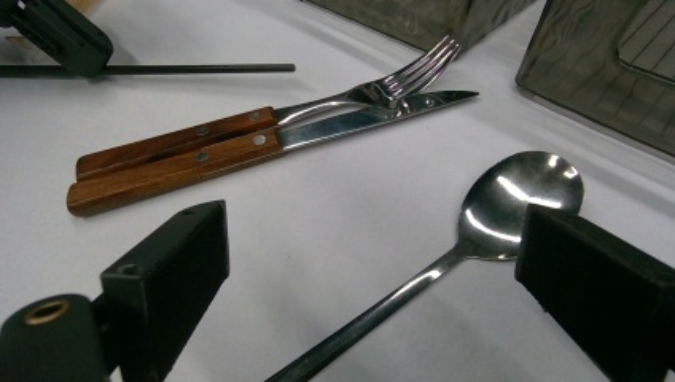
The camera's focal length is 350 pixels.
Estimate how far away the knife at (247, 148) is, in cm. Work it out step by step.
Physical size ≈ 18.0 cm
Edge pixels: (68, 203), (432, 92)
Size in the image = √((432 − 68)² + (203 − 92)²) = 381 px
Depth = focal length × physical size / size in the image = 350 × 18.0 / 381 = 16.5 cm
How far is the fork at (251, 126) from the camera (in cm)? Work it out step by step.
Physical size ≈ 17.7 cm
Edge pixels: (118, 171), (449, 61)
Size in the image = √((449 − 118)² + (171 − 61)²) = 349 px
Depth = focal length × physical size / size in the image = 350 × 17.7 / 349 = 17.8 cm
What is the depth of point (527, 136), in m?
0.17
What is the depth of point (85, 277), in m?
0.14
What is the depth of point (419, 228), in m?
0.14
